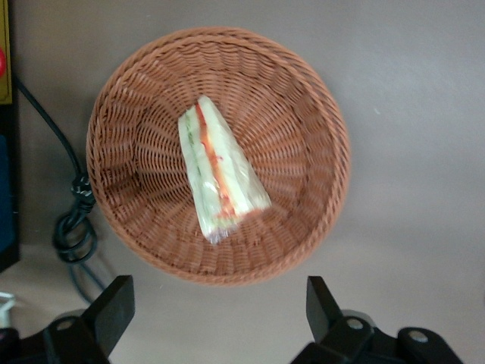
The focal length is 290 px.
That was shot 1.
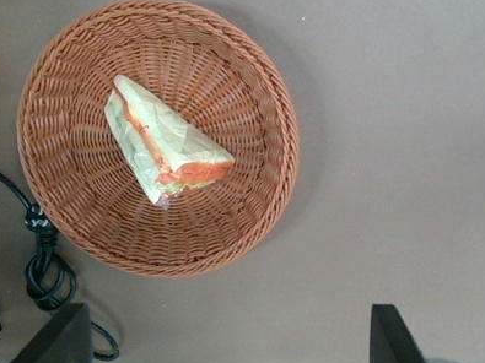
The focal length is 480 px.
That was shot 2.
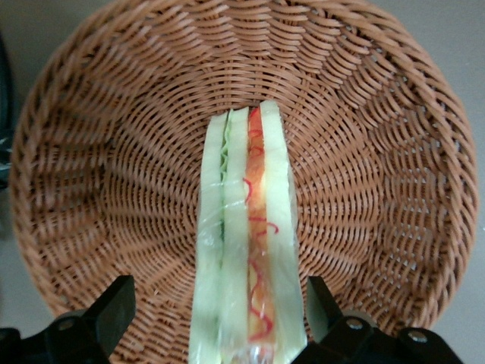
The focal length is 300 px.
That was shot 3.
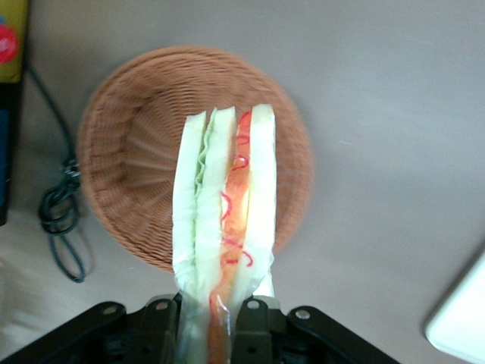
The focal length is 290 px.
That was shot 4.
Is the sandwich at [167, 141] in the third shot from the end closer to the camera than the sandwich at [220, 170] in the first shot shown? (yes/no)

no

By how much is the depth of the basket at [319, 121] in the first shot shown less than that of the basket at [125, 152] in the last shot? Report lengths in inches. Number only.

3.7

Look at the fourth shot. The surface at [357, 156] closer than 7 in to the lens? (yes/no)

no

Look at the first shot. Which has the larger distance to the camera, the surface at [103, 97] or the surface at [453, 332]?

surface at [453, 332]

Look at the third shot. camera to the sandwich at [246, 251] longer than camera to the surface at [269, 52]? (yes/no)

no

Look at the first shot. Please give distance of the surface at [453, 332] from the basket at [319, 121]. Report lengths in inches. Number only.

14.8

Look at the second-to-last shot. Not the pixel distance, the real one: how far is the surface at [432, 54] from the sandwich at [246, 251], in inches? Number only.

7.2

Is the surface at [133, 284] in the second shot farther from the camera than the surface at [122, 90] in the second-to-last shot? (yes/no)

yes

